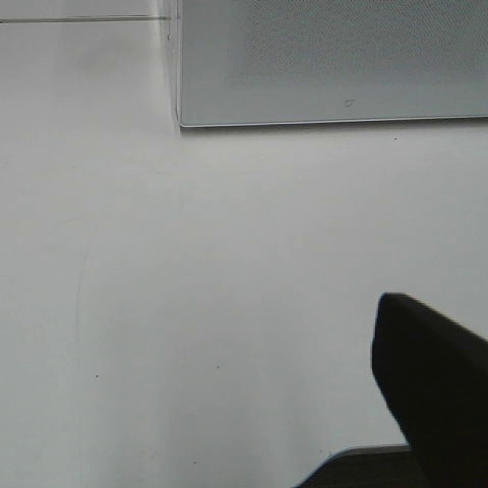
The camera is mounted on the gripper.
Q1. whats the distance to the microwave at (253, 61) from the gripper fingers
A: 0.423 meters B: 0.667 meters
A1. A

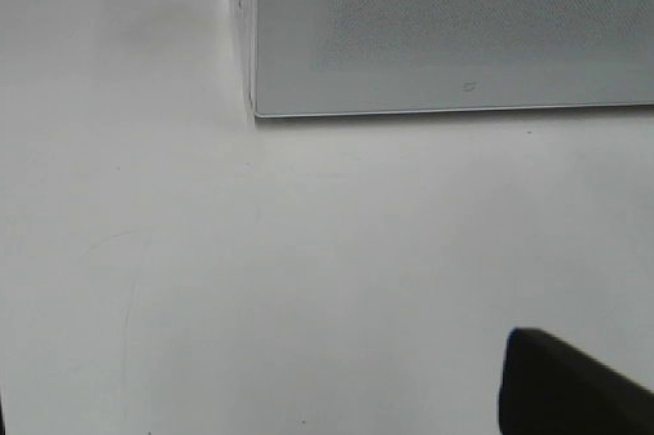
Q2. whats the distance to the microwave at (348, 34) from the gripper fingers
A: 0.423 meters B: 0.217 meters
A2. A

